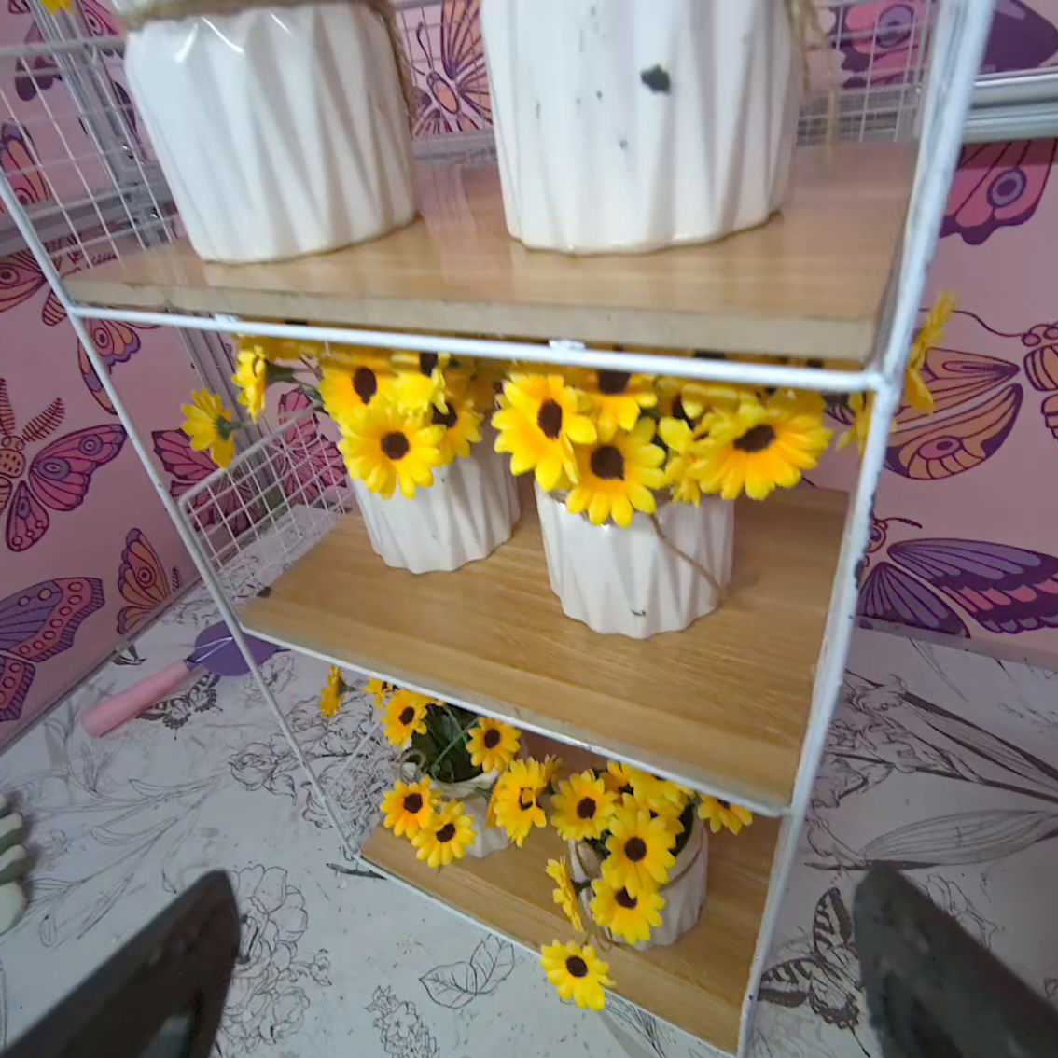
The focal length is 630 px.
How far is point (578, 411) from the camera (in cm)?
18.3
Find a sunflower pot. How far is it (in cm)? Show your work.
Position in the image: (252, 83)
Endpoints: (149, 136), (402, 97)
Apparent span = sqrt((402 - 149)**2 + (136 - 97)**2) = 256 px
Actual span ~ 8.6 cm
Distance = focal length * actual span / apparent span = 630 * 8.6 / 256 = 21.2 cm
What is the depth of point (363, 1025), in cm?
41.1
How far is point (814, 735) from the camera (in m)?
0.194
